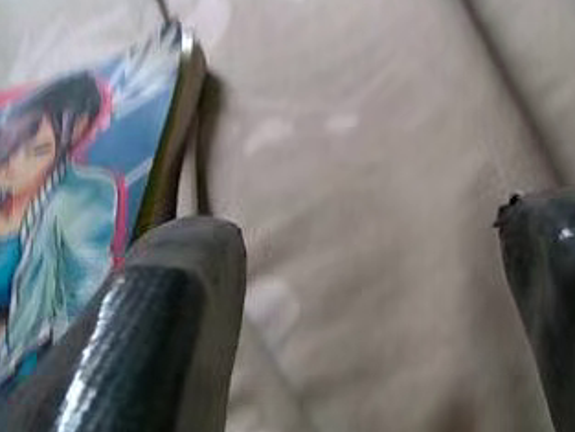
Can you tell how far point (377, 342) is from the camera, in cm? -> 16.0 centimetres
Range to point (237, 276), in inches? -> 4.3 inches
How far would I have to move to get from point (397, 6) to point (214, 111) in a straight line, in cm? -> 6.7 centimetres
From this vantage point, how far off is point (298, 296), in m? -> 0.175 metres
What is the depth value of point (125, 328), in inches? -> 2.6 inches
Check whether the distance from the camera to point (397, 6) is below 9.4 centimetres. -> no
